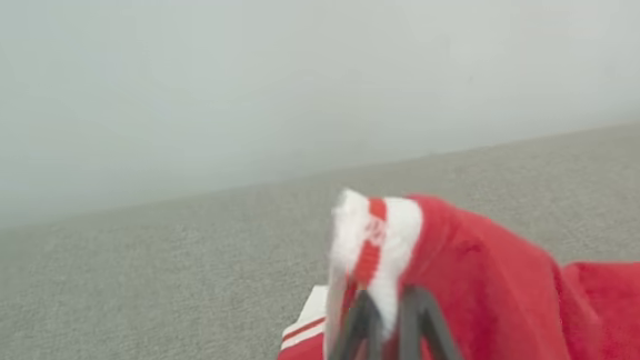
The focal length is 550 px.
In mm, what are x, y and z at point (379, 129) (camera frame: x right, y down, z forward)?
(60, -49, 545)

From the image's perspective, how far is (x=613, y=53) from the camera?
1.879 feet

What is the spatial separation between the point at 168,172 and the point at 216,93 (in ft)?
0.281

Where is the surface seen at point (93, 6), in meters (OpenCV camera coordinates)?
(-0.163, -0.126, 0.433)

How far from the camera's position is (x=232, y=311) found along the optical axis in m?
0.271

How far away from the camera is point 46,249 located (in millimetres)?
336

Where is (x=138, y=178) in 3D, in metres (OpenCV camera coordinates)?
(-0.159, 0.000, 0.506)

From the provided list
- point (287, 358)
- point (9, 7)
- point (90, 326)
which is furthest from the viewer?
point (9, 7)

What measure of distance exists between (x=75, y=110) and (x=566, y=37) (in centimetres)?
46.2

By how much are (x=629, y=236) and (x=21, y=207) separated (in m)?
0.479

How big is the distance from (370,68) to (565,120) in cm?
24.8

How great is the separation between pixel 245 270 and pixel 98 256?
3.53 inches

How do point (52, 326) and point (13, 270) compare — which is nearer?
point (52, 326)

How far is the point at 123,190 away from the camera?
509 mm

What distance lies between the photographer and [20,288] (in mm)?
303

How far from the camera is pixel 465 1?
503 millimetres

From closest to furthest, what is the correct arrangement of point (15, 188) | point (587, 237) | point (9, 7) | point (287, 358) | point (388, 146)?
point (287, 358), point (587, 237), point (9, 7), point (15, 188), point (388, 146)

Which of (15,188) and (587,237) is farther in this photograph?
(15,188)

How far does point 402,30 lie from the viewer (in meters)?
0.501

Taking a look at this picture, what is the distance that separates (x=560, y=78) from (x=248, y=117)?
13.00 inches

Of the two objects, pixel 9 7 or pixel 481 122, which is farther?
pixel 481 122

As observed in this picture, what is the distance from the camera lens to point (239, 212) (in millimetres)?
358

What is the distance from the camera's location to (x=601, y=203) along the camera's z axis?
13.50 inches
